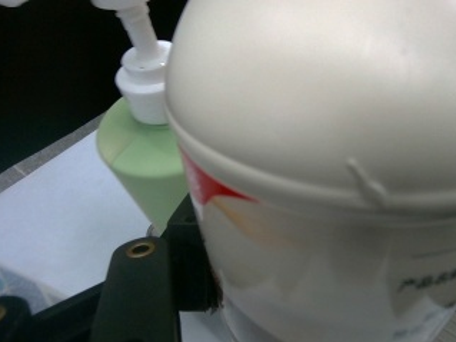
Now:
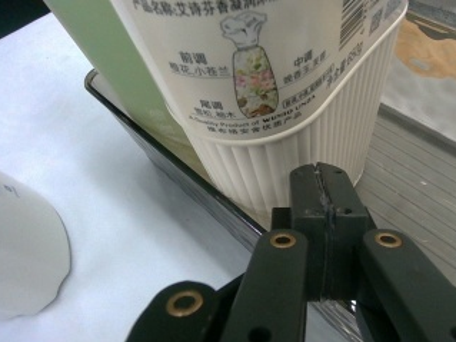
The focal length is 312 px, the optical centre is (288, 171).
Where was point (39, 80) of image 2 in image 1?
[80, 203]
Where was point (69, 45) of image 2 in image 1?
[102, 169]
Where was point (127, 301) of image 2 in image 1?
out of view
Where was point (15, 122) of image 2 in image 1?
[63, 243]
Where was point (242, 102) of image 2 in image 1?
moved
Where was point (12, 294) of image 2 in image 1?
out of view
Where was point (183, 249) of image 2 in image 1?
out of view
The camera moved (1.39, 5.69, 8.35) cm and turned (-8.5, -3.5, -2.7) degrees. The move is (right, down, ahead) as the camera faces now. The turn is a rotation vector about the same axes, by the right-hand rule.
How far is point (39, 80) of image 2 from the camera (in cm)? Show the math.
Same point in image 1: (80, 203)
Lens distortion: small
With the camera's turn undone = (80, 203) rotated by (8.5, 3.5, 2.7) degrees = (107, 147)
Disparity in x = 107 - 39 = 68 px
Pixels from centre = 107 - 288 = -181 px
Depth = (focal length · move right - pixels from centre · move ahead) / disparity = (312 · 1.39 - (-181) · 8.35) / 68 = (433.68 - (-1511.35)) / 68 = 1945.03 / 68 = 28.6 cm
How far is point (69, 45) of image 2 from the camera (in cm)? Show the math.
Same point in image 1: (102, 169)
Lens distortion: small
With the camera's turn undone = (102, 169) rotated by (8.5, 3.5, 2.7) degrees = (126, 115)
Disparity in y = 115 - 45 = 70 px
Pixels from centre = 115 - 171 = -56 px
Depth = (focal length · move down - pixels from centre · move ahead) / disparity = (312 · 5.69 - (-56) · 8.35) / 70 = (1775.28 - (-467.6)) / 70 = 2242.88 / 70 = 32.0 cm
